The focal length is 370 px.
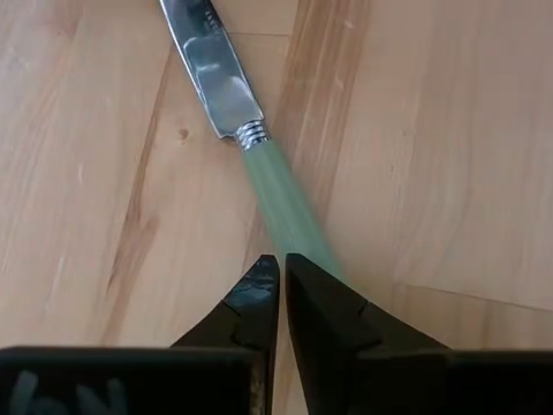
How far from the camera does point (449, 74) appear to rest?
0.12 metres

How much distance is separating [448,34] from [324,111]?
47 mm

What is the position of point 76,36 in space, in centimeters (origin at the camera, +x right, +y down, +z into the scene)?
(-8.6, -7.4, 15.3)

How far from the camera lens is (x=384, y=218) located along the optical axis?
11.7 cm

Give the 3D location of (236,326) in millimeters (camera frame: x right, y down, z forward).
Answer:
(-7, 21, 64)

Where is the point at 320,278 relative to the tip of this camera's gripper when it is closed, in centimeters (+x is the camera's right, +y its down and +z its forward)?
(0.9, -0.3, -2.2)

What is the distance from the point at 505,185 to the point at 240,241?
81 millimetres

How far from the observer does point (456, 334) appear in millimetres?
107

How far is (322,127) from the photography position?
127mm

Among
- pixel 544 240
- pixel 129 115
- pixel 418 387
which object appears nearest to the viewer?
pixel 418 387

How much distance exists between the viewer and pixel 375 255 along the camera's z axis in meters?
0.12

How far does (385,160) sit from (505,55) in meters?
0.05

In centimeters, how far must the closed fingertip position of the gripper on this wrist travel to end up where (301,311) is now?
2.2

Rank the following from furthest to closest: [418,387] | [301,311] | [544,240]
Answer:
[544,240], [301,311], [418,387]

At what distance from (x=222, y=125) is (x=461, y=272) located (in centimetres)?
8.8

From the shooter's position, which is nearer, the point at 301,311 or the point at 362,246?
the point at 301,311

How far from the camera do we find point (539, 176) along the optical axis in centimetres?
11.3

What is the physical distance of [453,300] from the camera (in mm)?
109

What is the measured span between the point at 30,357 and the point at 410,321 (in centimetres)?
9.9

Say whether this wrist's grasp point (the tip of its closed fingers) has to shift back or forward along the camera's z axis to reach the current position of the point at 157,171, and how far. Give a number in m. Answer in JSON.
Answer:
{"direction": "forward", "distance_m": 0.023}

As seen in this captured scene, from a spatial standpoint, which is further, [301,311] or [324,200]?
[324,200]

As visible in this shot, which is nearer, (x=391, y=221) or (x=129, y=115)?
(x=391, y=221)

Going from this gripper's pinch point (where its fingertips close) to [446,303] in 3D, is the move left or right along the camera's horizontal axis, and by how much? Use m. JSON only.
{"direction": "right", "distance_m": 0.047}

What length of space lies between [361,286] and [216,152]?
2.59 inches

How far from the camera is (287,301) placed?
0.11 meters

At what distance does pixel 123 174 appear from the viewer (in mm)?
135

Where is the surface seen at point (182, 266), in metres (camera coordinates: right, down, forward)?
(-0.032, 0.020, 0.123)
